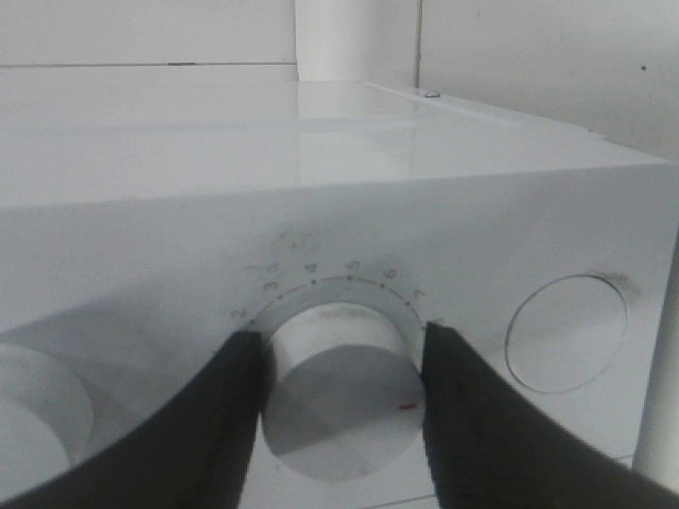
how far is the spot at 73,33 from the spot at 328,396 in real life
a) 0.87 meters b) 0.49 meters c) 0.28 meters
a) 0.87 meters
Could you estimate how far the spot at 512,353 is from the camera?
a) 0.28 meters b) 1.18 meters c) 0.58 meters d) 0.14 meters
d) 0.14 meters
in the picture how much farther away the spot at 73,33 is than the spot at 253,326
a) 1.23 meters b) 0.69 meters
b) 0.69 meters
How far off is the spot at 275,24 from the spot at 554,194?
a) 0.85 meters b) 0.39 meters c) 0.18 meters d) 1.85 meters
a) 0.85 meters
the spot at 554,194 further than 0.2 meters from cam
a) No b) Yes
a) No
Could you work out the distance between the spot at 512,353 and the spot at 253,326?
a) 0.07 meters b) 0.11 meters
a) 0.07 meters
